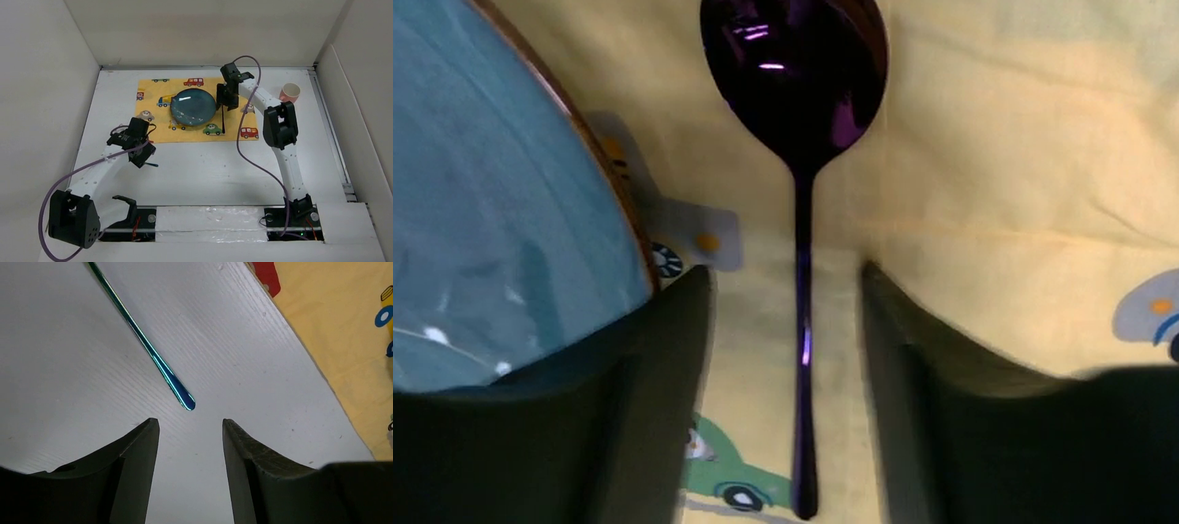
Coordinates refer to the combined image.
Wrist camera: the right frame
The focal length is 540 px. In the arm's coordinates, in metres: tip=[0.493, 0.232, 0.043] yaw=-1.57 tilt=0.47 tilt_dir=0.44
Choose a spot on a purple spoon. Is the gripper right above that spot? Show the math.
Purple spoon: pixel (797, 51)
Where the gripper would land: (790, 260)
Gap right in the image ≈ 0.006 m
Gap up in the image ≈ 0.060 m
Image right, in the arm's axes = (cos(yaw), sin(yaw)) = (cos(-1.57), sin(-1.57)) = (0.001, -1.000)
Image up, in the arm's axes = (-sin(yaw), cos(yaw)) = (1.000, 0.001)
Move = gap right * image right + gap up * image up = 0.006 * (0.001, -1.000) + 0.060 * (1.000, 0.001) = (0.060, -0.006) m
Goal = tip + move = (0.493, 0.232) + (0.060, -0.006) = (0.553, 0.226) m
Distance to move = sqrt(0.060^2 + (-0.006)^2) = 0.060 m
Lined up (within 0.02 m)? 0.060 >= 0.02, so no
